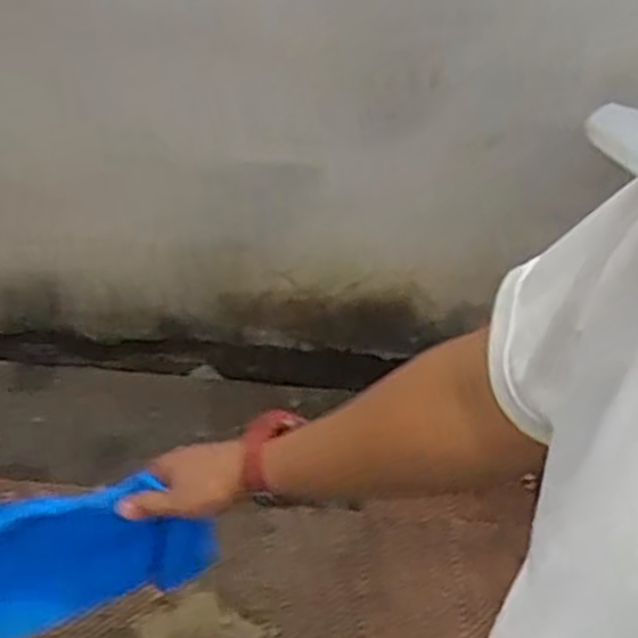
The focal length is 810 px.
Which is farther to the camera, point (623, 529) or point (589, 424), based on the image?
point (589, 424)

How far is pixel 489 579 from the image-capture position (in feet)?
5.526

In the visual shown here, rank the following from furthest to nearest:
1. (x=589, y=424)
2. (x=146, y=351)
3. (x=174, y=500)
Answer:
(x=146, y=351) > (x=174, y=500) > (x=589, y=424)

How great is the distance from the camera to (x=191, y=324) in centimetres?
217.5

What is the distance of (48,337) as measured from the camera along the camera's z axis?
88.10 inches

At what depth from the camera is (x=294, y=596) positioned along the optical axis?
1614 millimetres

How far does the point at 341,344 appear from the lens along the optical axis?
7.080 feet

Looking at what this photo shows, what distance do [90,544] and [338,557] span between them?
105.2 centimetres

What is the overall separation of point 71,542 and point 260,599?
951 millimetres

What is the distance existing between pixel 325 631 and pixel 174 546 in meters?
0.932

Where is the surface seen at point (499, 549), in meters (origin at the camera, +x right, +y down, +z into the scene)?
(0.398, 0.509, 1.766)

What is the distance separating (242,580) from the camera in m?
1.609

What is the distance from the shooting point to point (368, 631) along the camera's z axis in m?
1.578

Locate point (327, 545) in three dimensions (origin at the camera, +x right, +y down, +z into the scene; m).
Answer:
(0.018, 0.488, 1.715)

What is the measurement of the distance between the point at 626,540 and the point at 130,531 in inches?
21.17

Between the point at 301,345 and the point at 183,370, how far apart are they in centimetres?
34.6

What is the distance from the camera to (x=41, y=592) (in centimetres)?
72.4

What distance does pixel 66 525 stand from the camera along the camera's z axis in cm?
71.2

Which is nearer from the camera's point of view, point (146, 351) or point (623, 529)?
point (623, 529)

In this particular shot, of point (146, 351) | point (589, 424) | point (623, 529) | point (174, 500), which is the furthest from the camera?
point (146, 351)

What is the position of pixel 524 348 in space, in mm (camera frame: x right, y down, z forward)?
(106, 16, 426)

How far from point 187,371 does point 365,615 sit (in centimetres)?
89.6

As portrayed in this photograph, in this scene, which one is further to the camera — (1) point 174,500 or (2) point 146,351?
(2) point 146,351
